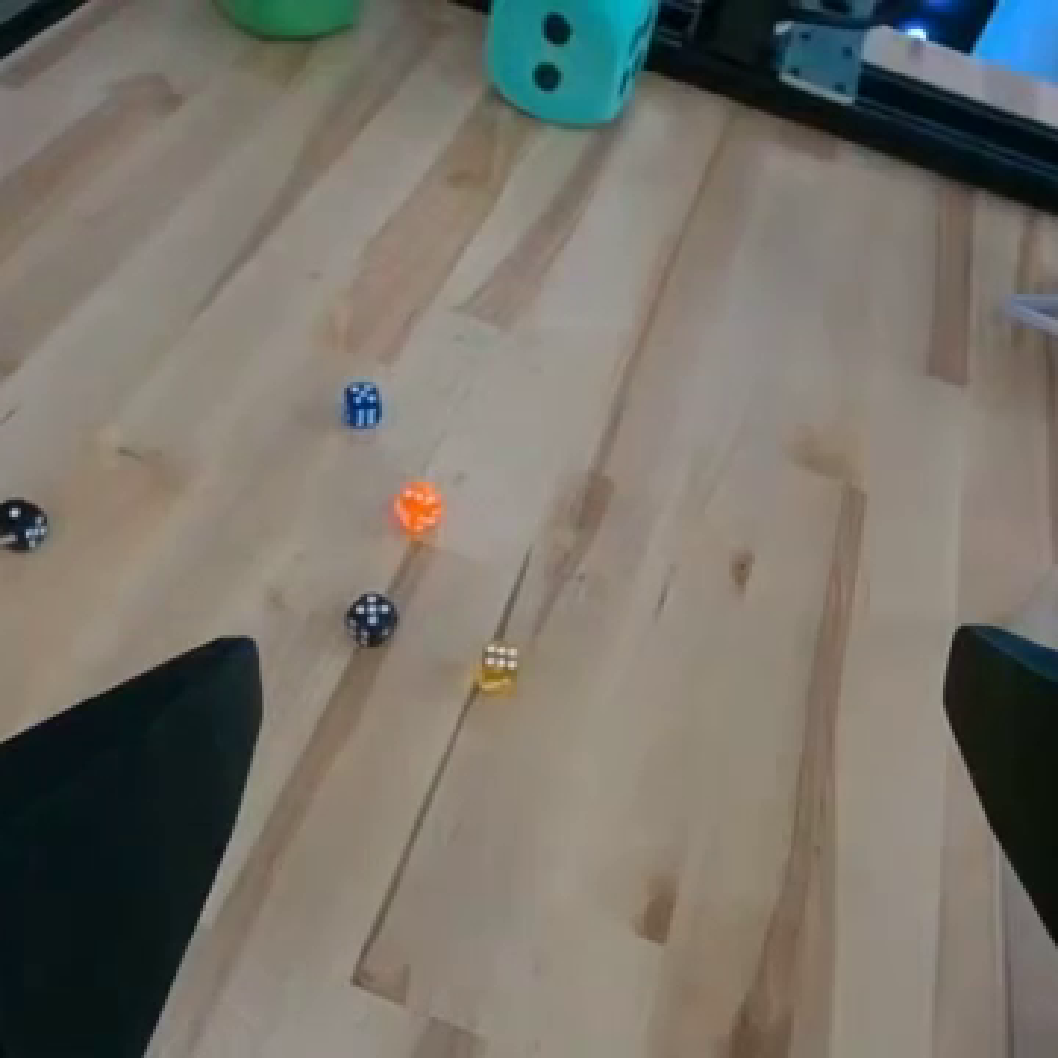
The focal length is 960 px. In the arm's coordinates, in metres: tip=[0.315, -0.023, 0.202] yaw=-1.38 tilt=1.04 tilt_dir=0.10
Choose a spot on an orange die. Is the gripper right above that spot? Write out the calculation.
Orange die: at (418, 501)
Going straight down, the gripper lands at: (458, 1046)
Gap right in the picture ≈ -0.027 m
Gap up in the picture ≈ 0.186 m
Picture right, in the arm's axes = (cos(yaw), sin(yaw)) = (cos(-1.38), sin(-1.38)) = (0.190, -0.982)
Picture up, in the arm's axes = (-sin(yaw), cos(yaw)) = (0.982, 0.190)
Move = gap right × picture right + gap up × picture up = -0.027 × (0.190, -0.982) + 0.186 × (0.982, 0.190) = (0.178, 0.062) m
Target = tip + move = (0.315, -0.023) + (0.178, 0.062) = (0.493, 0.039) m
Length of the move = √(0.178² + 0.062²) = 0.188 m
Lined up (within 0.02 m)? 0.188 ≥ 0.02, so no
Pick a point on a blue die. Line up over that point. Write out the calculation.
Blue die: at (360, 395)
Going straight down, the gripper lands at: (458, 1046)
Gap right in the picture ≈ -0.055 m
Gap up in the picture ≈ 0.235 m
Picture right, in the arm's axes = (cos(yaw), sin(yaw)) = (cos(-1.38), sin(-1.38)) = (0.190, -0.982)
Picture up, in the arm's axes = (-sin(yaw), cos(yaw)) = (0.982, 0.190)
Move = gap right × picture right + gap up × picture up = -0.055 × (0.190, -0.982) + 0.235 × (0.982, 0.190) = (0.220, 0.099) m
Target = tip + move = (0.315, -0.023) + (0.220, 0.099) = (0.535, 0.076) m
Length of the move = √(0.220² + 0.099²) = 0.241 m
Lined up to begin with (within 0.02 m)? 0.241 ≥ 0.02, so no
